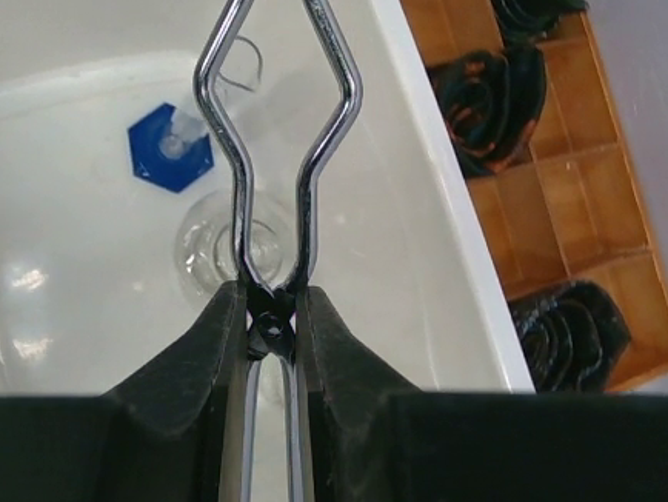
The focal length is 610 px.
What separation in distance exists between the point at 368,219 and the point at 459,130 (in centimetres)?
14.6

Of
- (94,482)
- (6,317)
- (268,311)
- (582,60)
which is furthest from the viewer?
(582,60)

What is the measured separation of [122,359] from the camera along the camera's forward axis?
1.167 feet

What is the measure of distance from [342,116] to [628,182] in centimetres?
40.3

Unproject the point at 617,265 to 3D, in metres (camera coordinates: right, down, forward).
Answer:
(0.211, 0.010, 0.471)

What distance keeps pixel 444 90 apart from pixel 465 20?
4.08 inches

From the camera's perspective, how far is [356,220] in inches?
12.27

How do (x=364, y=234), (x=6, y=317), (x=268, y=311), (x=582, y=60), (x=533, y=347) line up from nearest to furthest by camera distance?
(x=268, y=311)
(x=364, y=234)
(x=6, y=317)
(x=533, y=347)
(x=582, y=60)

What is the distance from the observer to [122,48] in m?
0.359

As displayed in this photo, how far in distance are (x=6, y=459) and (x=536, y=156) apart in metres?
0.488

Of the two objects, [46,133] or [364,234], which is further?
[46,133]

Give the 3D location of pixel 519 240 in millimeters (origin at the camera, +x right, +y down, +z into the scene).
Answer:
(138, -8, 465)

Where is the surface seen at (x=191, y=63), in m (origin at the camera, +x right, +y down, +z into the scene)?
(-0.094, -0.124, 0.389)

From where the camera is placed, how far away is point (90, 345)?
0.349 meters

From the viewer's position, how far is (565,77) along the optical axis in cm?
48.3

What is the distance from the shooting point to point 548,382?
1.344 ft

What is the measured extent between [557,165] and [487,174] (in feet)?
0.440

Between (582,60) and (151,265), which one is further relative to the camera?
(582,60)

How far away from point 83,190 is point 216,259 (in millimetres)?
103

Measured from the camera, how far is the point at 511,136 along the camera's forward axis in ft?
1.319

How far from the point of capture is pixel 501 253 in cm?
47.0

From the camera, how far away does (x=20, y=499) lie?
0.030m
